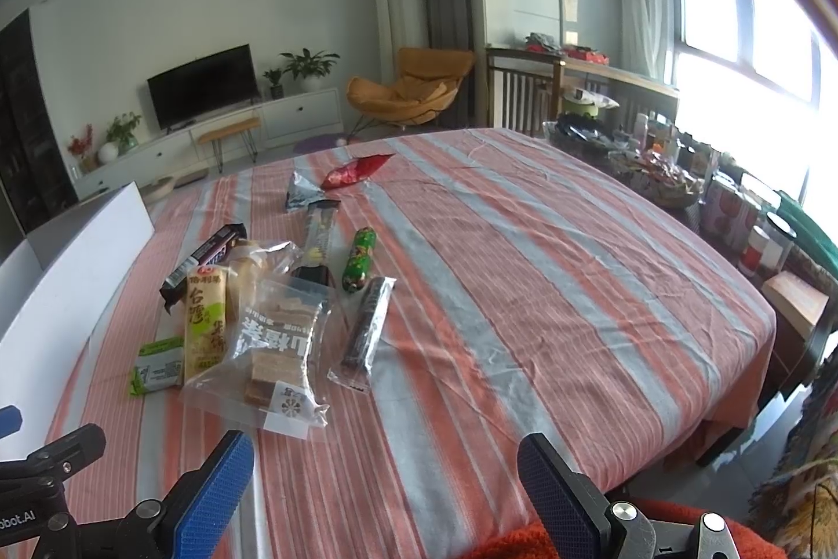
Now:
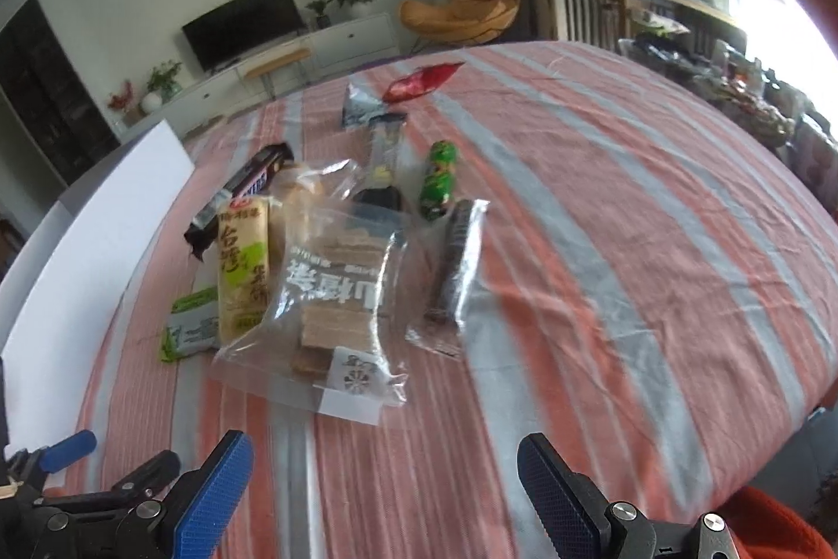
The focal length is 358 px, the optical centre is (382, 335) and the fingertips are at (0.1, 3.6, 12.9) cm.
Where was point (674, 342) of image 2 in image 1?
[541, 376]
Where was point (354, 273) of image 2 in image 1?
[291, 330]
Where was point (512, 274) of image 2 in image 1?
[410, 333]
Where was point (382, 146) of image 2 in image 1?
[317, 230]
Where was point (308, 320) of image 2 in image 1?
[256, 361]
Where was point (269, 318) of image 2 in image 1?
[228, 358]
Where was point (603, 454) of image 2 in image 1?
[479, 456]
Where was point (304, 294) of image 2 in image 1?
[254, 343]
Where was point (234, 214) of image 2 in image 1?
[201, 279]
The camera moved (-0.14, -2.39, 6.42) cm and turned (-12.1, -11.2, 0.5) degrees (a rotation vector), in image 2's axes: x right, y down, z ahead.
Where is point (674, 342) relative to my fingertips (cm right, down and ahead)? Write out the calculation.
Match in image 1: (541, 376)
Lens distortion: noticeable, but triangulation still works here
With the camera's turn undone = (541, 376) rotated by (12.1, 11.2, -0.5) degrees = (634, 298)
Disparity in y = 298 - 342 = -44 px
Pixels from centre = 298 - 335 = -37 px
Depth = (focal length * move down - pixels from centre * move ahead) / disparity = (358 * (-2.39) - (-37) * 6.42) / (-44) = (-855.62 - (-237.54)) / (-44) = -618.08 / (-44) = 14.0 cm
Right of the camera ≈ 15.2 cm
Down from the camera ≈ 0.4 cm
Offset = (right, down, depth) - fingertips = (15.2, 0.4, 14.0) - (0.1, 3.6, 12.9) = (15.1, -3.2, 1.1) cm
Between the fingers? no
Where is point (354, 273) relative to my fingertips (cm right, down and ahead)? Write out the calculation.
Match in image 1: (291, 330)
Lens distortion: small
With the camera's turn undone = (291, 330) rotated by (12.1, 11.2, -0.5) degrees = (361, 255)
Disparity in y = 255 - 273 = -18 px
Pixels from centre = 255 - 335 = -80 px
Depth = (focal length * move down - pixels from centre * move ahead) / disparity = (358 * (-2.39) - (-80) * 6.42) / (-18) = (-855.62 - (-513.6)) / (-18) = -342.02 / (-18) = 19.0 cm
Right of the camera = (x - centre x) * depth / focal length = (354 - 382) * 19.0 / 358 = -1.5 cm
Down from the camera = (y - centre y) * depth / focal length = (273 - 335) * 19.0 / 358 = -3.3 cm
Offset = (right, down, depth) - fingertips = (-1.5, -3.3, 19.0) - (0.1, 3.6, 12.9) = (-1.6, -6.9, 6.1) cm
Between the fingers? no
